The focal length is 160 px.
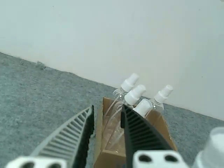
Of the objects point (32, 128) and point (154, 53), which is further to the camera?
point (154, 53)

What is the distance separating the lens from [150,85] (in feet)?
1.870

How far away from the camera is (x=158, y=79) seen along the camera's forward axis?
557mm

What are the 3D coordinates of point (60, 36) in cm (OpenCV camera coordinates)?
(-16.4, -15.5, 51.3)

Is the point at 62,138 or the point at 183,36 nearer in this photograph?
the point at 62,138

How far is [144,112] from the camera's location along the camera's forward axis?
0.785ft

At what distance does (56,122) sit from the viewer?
35.4 cm

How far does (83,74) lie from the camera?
568mm

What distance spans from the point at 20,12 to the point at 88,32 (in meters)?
0.217

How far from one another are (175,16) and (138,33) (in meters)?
0.113

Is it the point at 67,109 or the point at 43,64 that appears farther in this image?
the point at 43,64

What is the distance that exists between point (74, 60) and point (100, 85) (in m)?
0.122

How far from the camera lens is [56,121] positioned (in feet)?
1.177

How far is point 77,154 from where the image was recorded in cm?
8.0

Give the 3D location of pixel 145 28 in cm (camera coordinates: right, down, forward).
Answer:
(10.4, -17.1, 48.0)

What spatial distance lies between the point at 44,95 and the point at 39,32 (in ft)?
0.731

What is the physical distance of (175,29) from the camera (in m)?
0.476

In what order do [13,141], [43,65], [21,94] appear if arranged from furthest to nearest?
1. [43,65]
2. [21,94]
3. [13,141]

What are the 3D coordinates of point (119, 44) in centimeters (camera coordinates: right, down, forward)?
(2.7, -13.1, 50.8)

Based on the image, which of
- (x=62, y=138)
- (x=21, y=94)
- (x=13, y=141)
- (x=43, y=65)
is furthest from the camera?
(x=43, y=65)

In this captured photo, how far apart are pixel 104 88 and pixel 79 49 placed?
15.7cm

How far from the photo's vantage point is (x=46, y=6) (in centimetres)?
47.3

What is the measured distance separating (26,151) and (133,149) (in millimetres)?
264
